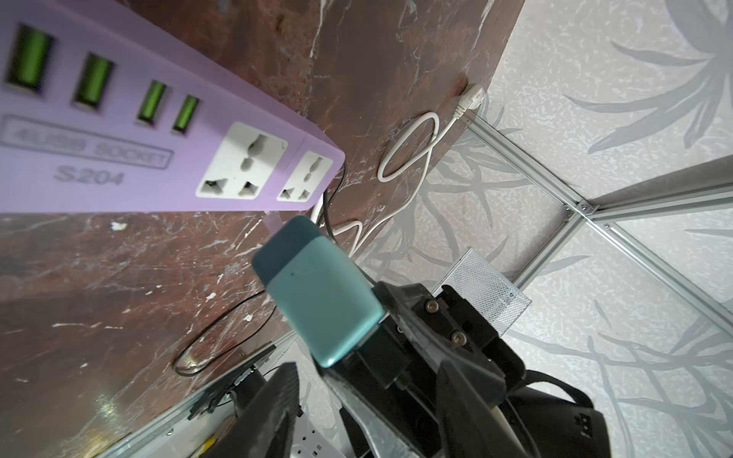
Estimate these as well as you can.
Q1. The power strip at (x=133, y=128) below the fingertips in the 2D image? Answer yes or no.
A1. No.

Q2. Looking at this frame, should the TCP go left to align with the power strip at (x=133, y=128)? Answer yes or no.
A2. Yes.

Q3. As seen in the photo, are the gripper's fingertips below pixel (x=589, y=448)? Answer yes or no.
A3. No.

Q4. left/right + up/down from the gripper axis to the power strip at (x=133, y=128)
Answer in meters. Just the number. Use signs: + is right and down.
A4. -0.064, -0.079

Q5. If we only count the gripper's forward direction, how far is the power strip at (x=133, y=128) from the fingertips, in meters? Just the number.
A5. 0.012

